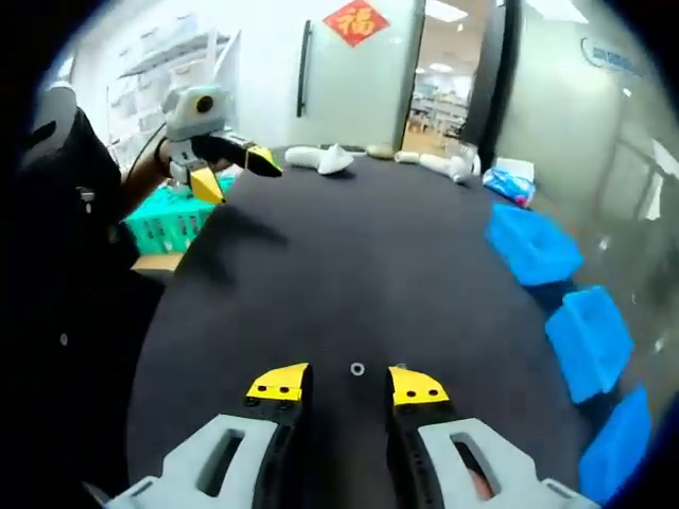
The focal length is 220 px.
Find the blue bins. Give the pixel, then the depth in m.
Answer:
(530, 244), 0.209 m

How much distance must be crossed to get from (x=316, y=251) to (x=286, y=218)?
73mm

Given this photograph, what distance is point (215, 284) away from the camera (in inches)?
7.29

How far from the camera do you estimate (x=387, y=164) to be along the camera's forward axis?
470 millimetres

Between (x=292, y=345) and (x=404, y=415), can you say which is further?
(x=292, y=345)

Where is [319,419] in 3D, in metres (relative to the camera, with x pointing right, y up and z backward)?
(-0.019, -0.101, -0.118)

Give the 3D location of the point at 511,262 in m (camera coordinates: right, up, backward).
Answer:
(0.218, -0.001, -0.247)

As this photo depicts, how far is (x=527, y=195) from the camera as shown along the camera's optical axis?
1.286 ft

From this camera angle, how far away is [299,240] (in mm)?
243

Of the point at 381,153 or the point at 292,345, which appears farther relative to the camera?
the point at 381,153

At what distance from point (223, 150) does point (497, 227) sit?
0.38 meters

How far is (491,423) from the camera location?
11.3 cm

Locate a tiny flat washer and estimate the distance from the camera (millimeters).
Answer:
(359, 369), 147 millimeters

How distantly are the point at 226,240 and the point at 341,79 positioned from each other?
1.53m

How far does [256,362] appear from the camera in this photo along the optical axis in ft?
0.46

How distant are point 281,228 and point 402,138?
154.6cm

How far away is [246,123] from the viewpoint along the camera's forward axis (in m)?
1.34

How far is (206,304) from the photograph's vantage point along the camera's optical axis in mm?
168

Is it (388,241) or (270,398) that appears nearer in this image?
(270,398)
